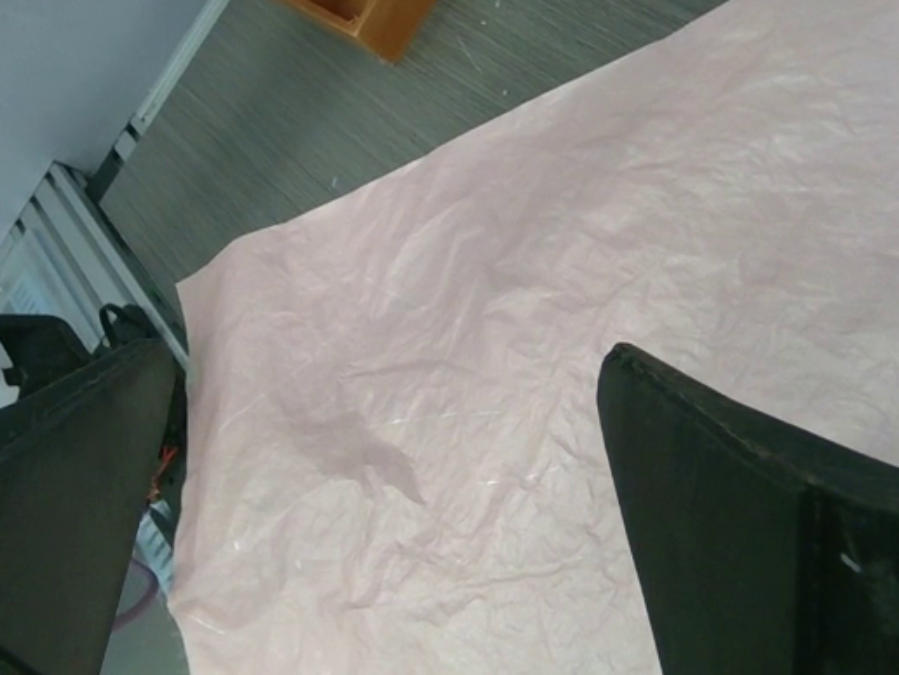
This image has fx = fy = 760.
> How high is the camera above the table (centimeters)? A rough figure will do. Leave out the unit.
40
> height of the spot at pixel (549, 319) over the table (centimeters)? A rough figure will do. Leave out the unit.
0
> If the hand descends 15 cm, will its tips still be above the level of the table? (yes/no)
yes
